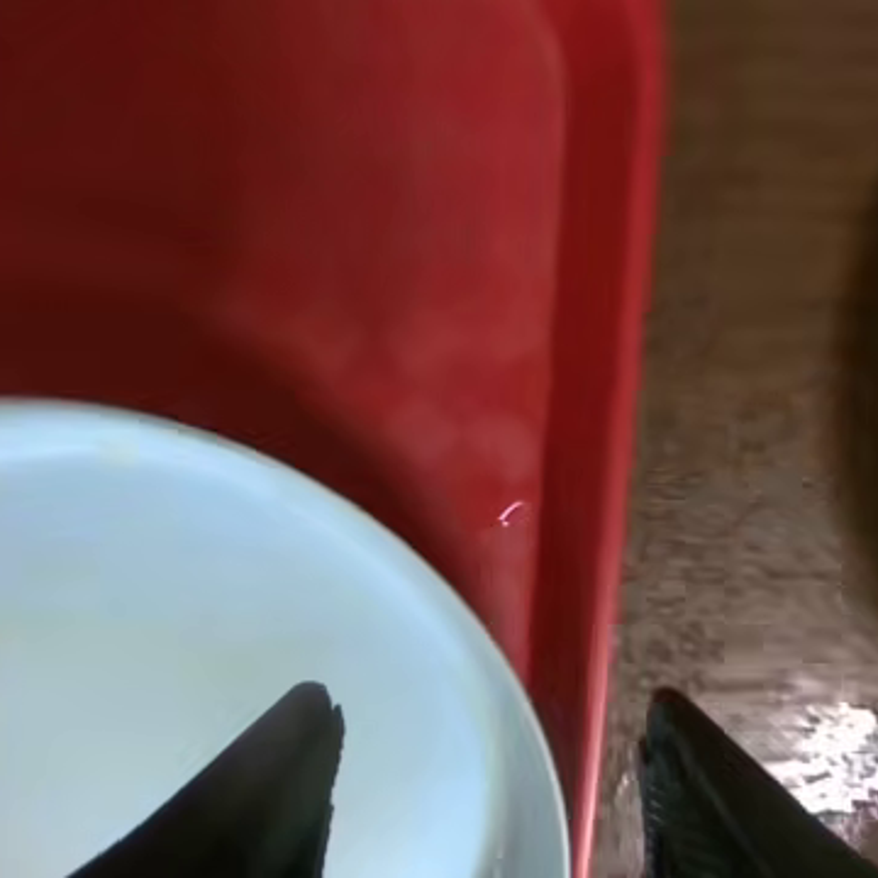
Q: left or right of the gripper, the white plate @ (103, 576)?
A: left
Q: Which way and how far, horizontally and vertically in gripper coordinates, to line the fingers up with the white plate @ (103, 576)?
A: left 3.1 in, then down 0.9 in
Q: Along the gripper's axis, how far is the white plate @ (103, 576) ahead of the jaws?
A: roughly 2.6 in
